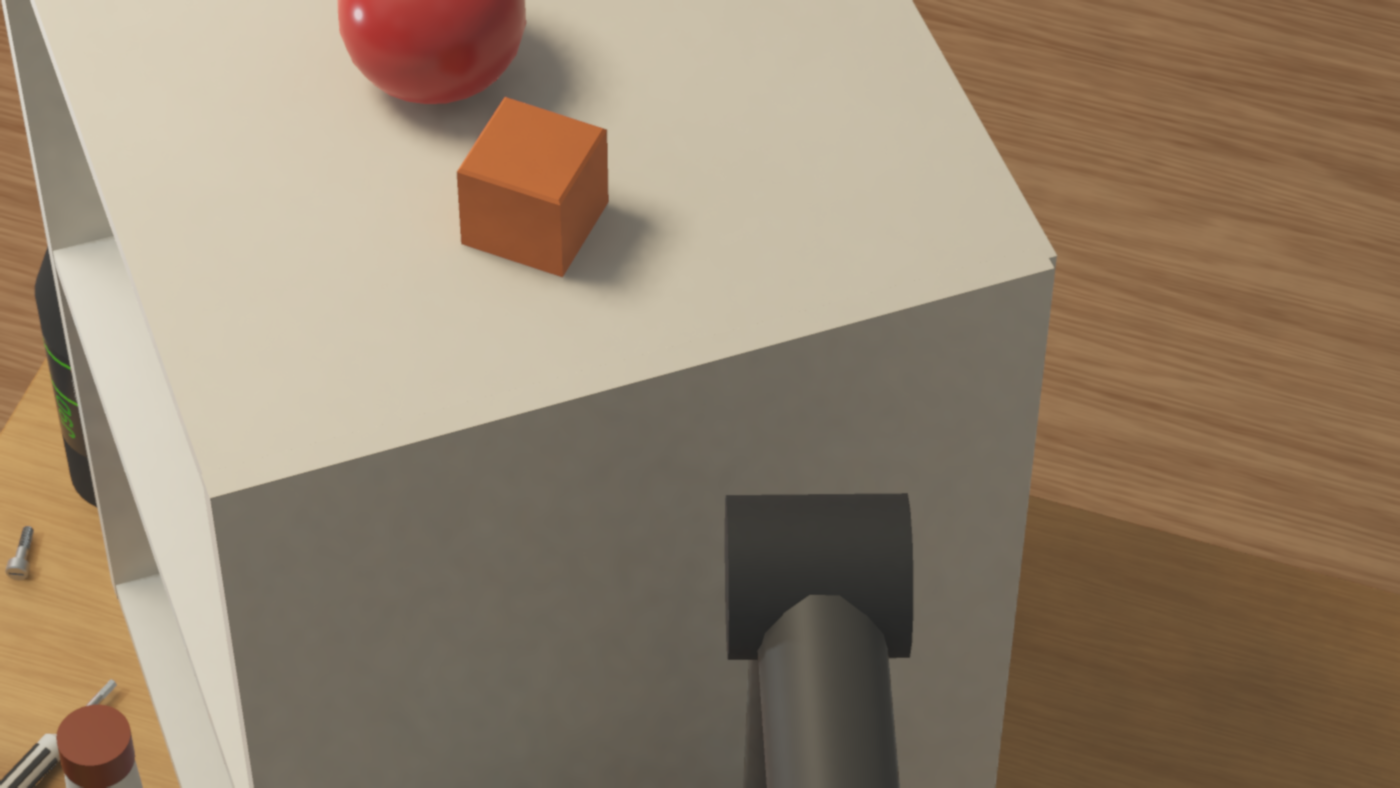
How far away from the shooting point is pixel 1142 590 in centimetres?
186.3

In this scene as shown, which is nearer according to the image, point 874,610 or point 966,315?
point 874,610

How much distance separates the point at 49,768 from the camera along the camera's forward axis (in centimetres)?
178.2

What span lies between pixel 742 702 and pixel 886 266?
21.8 centimetres

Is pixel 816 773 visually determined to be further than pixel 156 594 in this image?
No

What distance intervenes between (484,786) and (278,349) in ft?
0.744

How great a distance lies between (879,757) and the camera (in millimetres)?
1162

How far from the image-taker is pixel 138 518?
1.816m

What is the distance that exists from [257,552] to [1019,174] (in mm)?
1773

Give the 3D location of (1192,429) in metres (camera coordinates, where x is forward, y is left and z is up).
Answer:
(2.834, -0.370, -0.027)

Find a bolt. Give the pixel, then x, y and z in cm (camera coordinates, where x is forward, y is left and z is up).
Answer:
(20,563), at (185.6, 33.4, -8.3)

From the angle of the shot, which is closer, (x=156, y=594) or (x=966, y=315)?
(x=966, y=315)

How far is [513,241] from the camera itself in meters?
1.321

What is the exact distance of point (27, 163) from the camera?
300.4 cm

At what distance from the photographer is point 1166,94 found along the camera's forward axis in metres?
3.060

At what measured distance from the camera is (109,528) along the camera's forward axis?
1.814m

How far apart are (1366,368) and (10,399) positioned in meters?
1.028

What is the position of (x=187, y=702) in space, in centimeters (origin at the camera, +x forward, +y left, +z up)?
(180.3, 24.5, -14.7)
